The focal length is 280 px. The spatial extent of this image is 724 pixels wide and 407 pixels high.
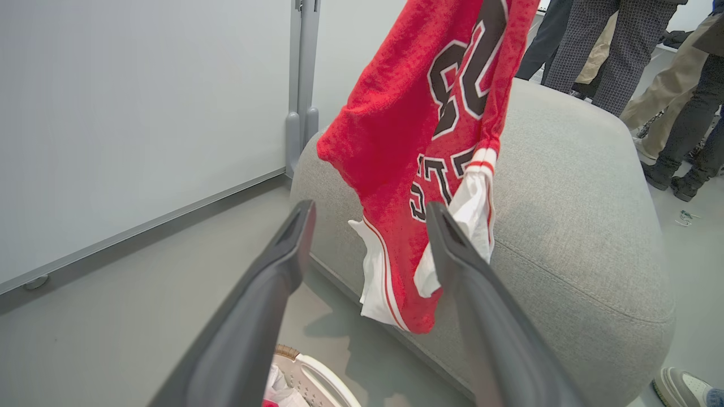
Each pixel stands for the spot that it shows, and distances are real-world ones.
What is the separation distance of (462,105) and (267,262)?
18.5cm

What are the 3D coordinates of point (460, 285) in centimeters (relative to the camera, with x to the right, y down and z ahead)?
(2.6, 2.5, 7.3)

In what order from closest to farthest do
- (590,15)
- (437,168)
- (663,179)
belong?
(437,168) < (590,15) < (663,179)

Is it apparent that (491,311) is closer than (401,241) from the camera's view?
Yes

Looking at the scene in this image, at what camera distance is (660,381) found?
0.504 metres

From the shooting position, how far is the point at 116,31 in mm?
365

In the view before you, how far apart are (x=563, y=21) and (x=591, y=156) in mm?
1285

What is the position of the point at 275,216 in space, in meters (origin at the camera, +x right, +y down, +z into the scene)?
(-0.232, 0.063, 0.721)

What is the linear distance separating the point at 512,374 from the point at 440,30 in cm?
22.9

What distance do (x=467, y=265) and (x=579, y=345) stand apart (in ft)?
1.037

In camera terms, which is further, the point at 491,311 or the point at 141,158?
the point at 141,158

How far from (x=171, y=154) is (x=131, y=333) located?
1.056 ft

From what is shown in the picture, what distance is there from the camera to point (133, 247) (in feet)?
1.858

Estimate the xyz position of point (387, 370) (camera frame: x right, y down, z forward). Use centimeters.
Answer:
(4.2, 31.6, 47.8)

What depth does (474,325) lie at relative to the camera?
64mm

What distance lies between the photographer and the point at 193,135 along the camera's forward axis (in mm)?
529

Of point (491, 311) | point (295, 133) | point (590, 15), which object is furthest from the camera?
point (590, 15)

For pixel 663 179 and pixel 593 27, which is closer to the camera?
pixel 593 27

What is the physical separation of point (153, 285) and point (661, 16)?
73.95 inches

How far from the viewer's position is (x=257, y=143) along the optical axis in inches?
26.09

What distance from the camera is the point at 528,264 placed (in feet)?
0.985

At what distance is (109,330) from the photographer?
17.07 inches

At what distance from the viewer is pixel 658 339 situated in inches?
10.19
